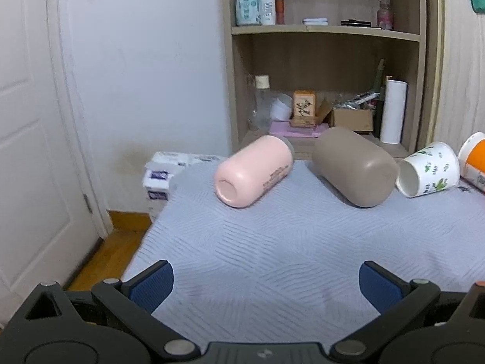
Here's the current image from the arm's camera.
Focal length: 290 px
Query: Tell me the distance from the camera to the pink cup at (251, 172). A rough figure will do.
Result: 0.34m
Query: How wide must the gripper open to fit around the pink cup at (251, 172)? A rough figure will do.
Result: 0.06m
